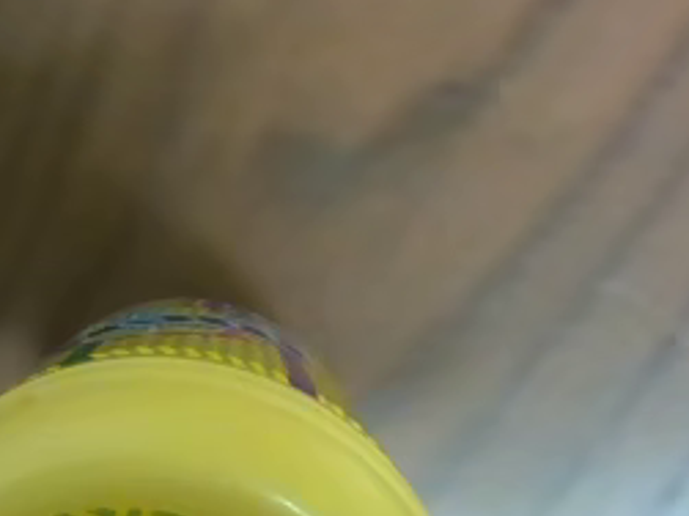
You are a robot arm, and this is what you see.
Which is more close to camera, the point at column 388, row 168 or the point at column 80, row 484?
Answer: point at column 80, row 484
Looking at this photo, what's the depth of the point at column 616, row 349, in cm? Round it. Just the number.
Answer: 17
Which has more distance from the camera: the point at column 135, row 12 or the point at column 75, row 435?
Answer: point at column 135, row 12
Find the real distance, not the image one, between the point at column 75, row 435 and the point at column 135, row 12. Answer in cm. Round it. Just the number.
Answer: 12
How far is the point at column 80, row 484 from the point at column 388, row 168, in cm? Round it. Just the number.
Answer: 12
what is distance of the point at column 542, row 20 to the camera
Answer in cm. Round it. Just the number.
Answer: 17
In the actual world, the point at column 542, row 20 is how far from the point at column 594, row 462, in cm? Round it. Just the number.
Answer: 8
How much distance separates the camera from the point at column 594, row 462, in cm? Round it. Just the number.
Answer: 17
